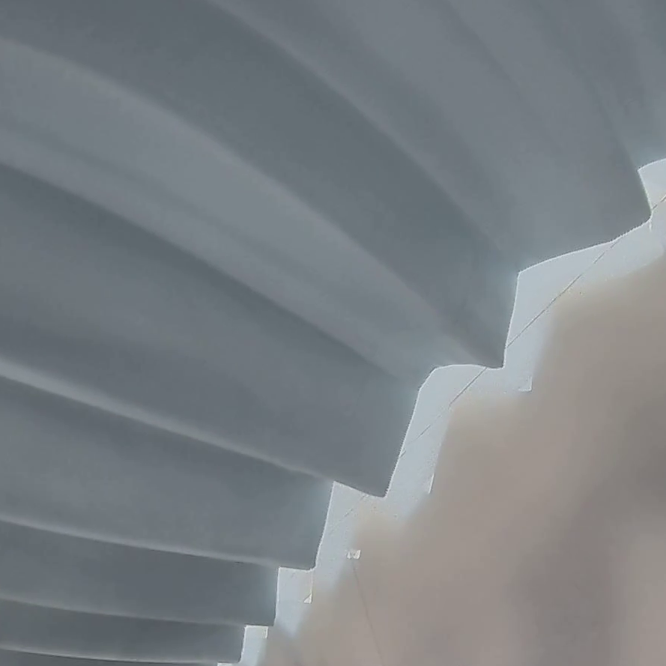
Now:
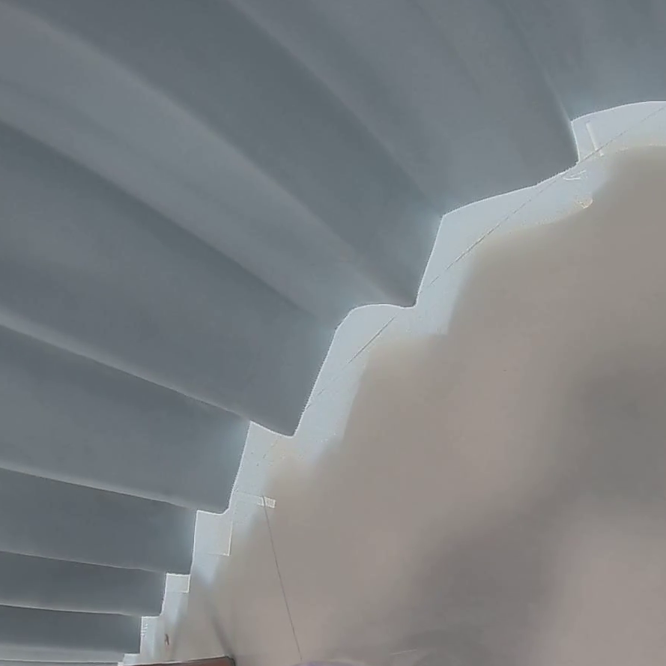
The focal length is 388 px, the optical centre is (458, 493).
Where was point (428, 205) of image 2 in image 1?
[505, 262]
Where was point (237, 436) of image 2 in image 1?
[322, 497]
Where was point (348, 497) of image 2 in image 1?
[443, 556]
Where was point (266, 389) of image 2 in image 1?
[351, 451]
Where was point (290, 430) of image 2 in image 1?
[380, 492]
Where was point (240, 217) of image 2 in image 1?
[326, 288]
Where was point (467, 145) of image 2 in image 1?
[543, 204]
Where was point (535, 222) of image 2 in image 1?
[611, 274]
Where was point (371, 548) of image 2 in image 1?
[471, 607]
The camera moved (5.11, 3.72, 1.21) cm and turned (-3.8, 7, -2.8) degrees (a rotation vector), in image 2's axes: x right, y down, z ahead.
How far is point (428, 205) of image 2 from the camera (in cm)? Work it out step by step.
Match in image 1: (505, 262)
Lens distortion: too large to triangulate
Estimated depth ≈ 36.8 cm
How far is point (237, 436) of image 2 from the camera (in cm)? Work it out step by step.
Match in image 1: (322, 497)
Lens distortion: too large to triangulate
Estimated depth ≈ 51.9 cm
